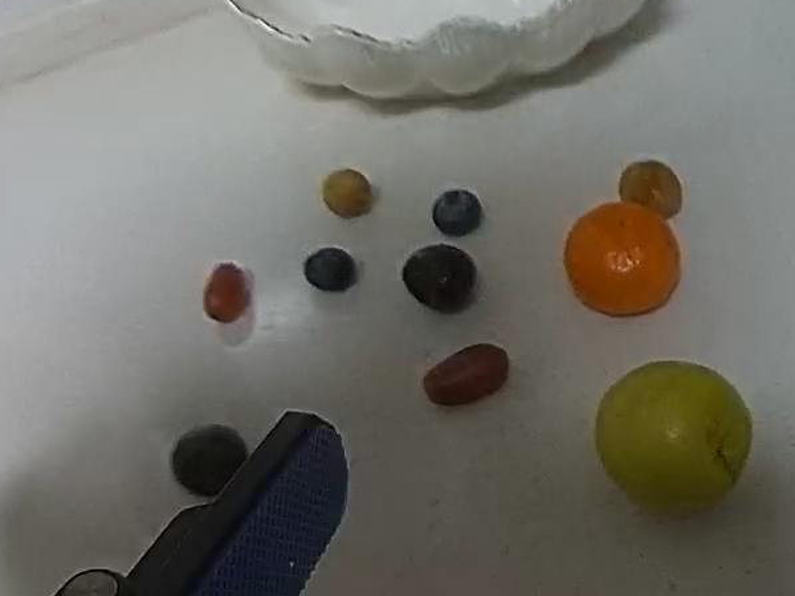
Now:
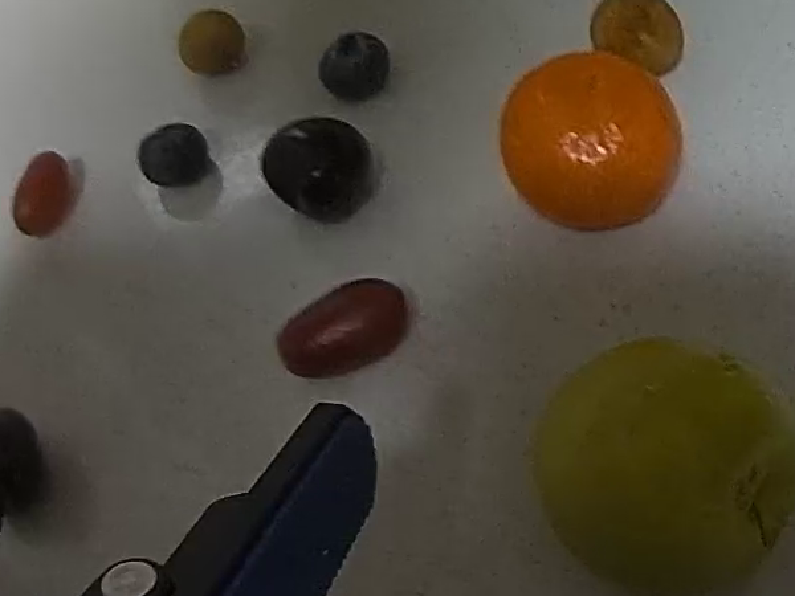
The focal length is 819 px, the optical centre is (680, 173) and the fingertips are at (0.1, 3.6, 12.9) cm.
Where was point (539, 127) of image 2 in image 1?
[591, 249]
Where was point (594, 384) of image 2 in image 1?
[628, 384]
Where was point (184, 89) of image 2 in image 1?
[325, 223]
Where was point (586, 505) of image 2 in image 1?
[622, 460]
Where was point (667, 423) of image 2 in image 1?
[667, 403]
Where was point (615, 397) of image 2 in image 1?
[637, 393]
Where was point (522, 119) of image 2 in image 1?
[579, 244]
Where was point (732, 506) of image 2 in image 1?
[706, 446]
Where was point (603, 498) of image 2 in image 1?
[631, 454]
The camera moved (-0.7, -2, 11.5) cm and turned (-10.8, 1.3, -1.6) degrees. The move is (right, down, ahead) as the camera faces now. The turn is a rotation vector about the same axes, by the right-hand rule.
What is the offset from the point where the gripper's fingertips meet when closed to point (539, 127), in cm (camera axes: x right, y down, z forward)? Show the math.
In image 1: (591, 249)
Lens distortion: small
Without the rotation = (591, 249) rotated by (10.8, -1.3, 1.6) degrees = (572, 91)
Parallax in y = 91 - 127 = -36 px
Pixels from centre = 91 - 173 = -82 px
Depth = (focal length · move down - pixels from centre · move ahead) / parallax = (819 · (-2) - (-82) · 11.5) / (-36) = (-1638 - (-943)) / (-36) = -695 / (-36) = 19.3 cm
Right of the camera = (x - centre x) · depth / focal length = (539 - 680) · 19.3 / 819 = -3.3 cm
Down from the camera = (y - centre y) · depth / focal length = (127 - 173) · 19.3 / 819 = -1.1 cm
Offset = (right, down, depth) - fingertips = (-3.3, -1.1, 19.3) - (0.1, 3.6, 12.9) = (-3.4, -4.7, 6.4) cm
Between the fingers? no
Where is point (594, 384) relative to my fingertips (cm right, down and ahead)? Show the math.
In image 1: (628, 384)
Lens distortion: small
Without the rotation = (628, 384) rotated by (10.8, -1.3, 1.6) degrees = (607, 224)
Parallax in y = 224 - 384 = -160 px
Pixels from centre = 224 - 173 = 51 px
Depth = (focal length · move down - pixels from centre · move ahead) / parallax = (819 · (-2) - 51 · 11.5) / (-160) = (-1638 - 586.5) / (-160) = -2224.5 / (-160) = 13.9 cm
Right of the camera = (x - centre x) · depth / focal length = (594 - 680) · 13.9 / 819 = -1.5 cm
Down from the camera = (y - centre y) · depth / focal length = (384 - 173) · 13.9 / 819 = 3.6 cm
Offset = (right, down, depth) - fingertips = (-1.5, 3.6, 13.9) - (0.1, 3.6, 12.9) = (-1.6, 0.0, 1.0) cm
Between the fingers? maybe
